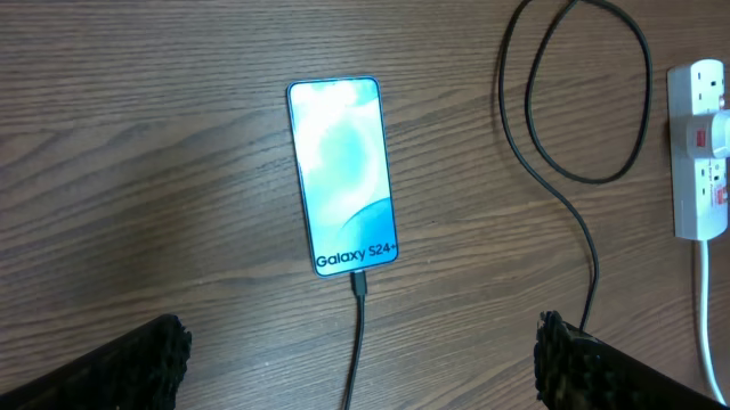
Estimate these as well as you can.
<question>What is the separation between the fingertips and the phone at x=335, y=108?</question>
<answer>232 mm</answer>
